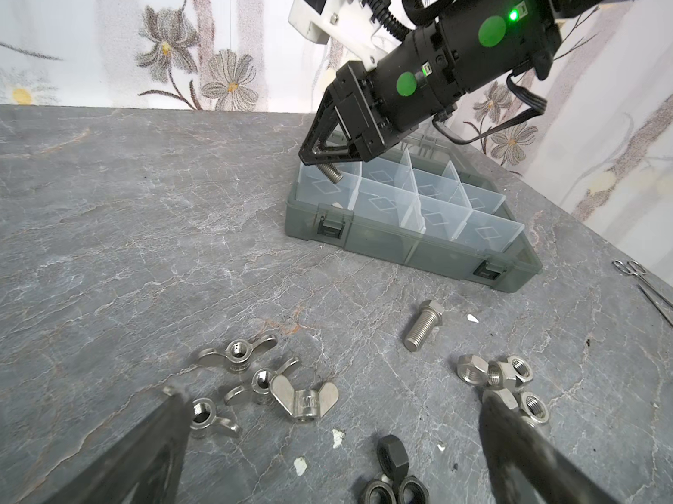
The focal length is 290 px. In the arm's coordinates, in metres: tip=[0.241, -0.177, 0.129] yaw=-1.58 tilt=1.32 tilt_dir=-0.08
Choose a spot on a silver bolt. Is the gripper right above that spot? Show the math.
Silver bolt: pixel (429, 320)
Going straight down, the gripper lands at: (281, 488)
Error right in the picture ≈ 0.127 m
Error up in the picture ≈ 0.125 m
Picture right, in the arm's axes = (cos(yaw), sin(yaw)) = (cos(-1.58), sin(-1.58)) = (-0.009, -1.000)
Picture up, in the arm's axes = (-sin(yaw), cos(yaw)) = (1.000, -0.009)
Move = error right * picture right + error up * picture up = 0.127 * (-0.009, -1.000) + 0.125 * (1.000, -0.009) = (0.124, -0.128) m
New position = tip + move = (0.241, -0.177) + (0.124, -0.128) = (0.365, -0.305) m
Length of the move = sqrt(0.124^2 + (-0.128)^2) = 0.178 m
Lined up (within 0.02 m)? 0.178 >= 0.02, so no
